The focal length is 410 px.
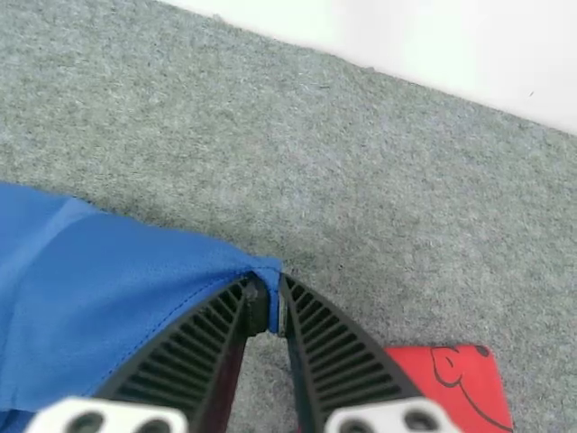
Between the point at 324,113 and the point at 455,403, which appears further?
the point at 324,113

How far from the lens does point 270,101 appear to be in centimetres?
32.5

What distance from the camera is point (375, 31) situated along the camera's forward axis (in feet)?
1.141

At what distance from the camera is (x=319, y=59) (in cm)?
35.7

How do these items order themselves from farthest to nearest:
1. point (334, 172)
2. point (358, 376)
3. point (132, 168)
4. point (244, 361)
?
1. point (334, 172)
2. point (132, 168)
3. point (244, 361)
4. point (358, 376)

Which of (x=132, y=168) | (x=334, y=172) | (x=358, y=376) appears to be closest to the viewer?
(x=358, y=376)

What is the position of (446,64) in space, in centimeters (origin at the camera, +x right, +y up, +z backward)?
(13.6, 13.9, -37.1)

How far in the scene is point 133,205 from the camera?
0.852ft

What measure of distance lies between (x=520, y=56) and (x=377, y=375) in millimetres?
368

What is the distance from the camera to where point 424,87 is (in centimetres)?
38.3

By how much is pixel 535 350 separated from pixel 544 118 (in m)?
0.240

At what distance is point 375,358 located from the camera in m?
0.092

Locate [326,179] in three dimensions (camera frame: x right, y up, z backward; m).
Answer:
(0.023, 0.028, -0.310)

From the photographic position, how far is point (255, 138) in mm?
306

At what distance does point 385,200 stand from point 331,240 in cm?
6.1

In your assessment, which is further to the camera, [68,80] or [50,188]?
[68,80]

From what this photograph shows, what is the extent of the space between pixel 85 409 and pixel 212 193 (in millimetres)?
213

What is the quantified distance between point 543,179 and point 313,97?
23.0 centimetres

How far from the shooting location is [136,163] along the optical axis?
271 mm

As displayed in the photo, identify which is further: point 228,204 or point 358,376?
point 228,204

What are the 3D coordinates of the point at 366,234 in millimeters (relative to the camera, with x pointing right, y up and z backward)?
(51, -13, -301)

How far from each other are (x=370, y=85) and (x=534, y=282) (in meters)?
0.215

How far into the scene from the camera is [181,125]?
0.293 m
